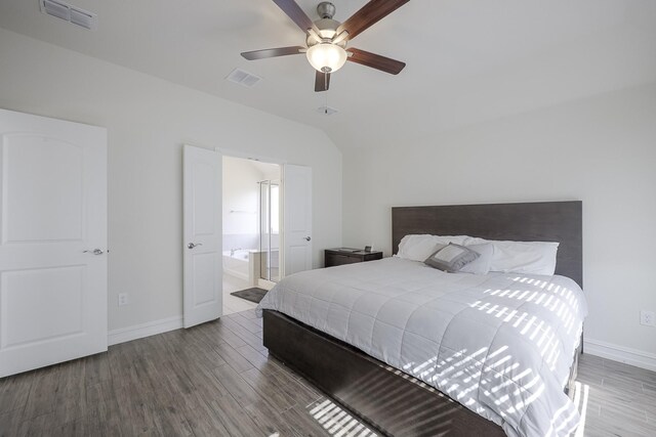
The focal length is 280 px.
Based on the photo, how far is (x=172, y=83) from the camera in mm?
3160

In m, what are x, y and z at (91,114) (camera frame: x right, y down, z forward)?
(-2.23, -0.99, 2.68)

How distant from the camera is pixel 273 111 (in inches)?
155

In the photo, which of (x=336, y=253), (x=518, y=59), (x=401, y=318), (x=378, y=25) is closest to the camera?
(x=401, y=318)

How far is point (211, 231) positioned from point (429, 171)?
293 cm

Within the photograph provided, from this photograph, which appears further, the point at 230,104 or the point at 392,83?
the point at 230,104

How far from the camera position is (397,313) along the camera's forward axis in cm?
162

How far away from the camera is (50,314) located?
7.72 ft

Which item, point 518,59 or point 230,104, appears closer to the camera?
point 518,59

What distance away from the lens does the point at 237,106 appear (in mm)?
3697

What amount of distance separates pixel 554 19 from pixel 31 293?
450 centimetres

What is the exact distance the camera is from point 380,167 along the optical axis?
14.7ft

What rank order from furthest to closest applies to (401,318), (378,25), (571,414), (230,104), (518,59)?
(230,104) → (518,59) → (378,25) → (401,318) → (571,414)

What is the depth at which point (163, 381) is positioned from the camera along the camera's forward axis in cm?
213

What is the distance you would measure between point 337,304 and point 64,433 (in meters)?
1.72

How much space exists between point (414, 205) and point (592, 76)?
7.09 ft

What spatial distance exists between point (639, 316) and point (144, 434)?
12.3 feet

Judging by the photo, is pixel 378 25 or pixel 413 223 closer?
pixel 378 25

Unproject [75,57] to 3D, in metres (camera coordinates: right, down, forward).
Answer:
(-2.31, -1.47, 2.60)

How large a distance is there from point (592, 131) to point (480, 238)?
4.50ft

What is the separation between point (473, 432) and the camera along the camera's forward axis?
125 centimetres

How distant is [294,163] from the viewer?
4391 millimetres

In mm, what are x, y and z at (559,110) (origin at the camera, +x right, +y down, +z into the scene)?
(2263, -1064, 2781)
